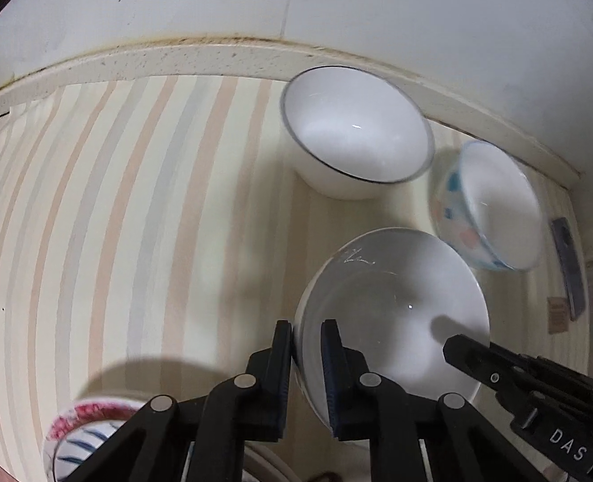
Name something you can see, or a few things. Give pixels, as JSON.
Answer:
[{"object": "striped bowl", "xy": [79, 439]}]

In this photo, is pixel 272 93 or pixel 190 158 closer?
pixel 190 158

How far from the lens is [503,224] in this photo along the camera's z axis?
0.236 metres

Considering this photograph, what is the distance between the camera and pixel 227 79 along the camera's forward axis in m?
0.253

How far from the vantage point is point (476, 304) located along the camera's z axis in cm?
13.5

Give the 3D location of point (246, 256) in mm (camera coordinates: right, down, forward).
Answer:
(-37, 11, 200)

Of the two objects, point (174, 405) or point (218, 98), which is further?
point (218, 98)

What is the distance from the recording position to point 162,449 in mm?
45

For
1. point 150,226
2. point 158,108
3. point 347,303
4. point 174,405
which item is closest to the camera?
point 174,405

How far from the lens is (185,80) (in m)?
0.246

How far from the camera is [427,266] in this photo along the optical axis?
0.147 meters

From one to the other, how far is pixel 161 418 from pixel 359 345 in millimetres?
118

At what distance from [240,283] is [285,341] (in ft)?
0.346

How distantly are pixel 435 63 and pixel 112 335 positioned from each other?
39.3 cm

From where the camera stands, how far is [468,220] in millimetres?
191

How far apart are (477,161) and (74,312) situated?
0.391 m

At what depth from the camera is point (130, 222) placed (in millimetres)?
193

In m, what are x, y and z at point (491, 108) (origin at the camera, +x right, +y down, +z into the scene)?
(0.249, -0.177, 0.257)
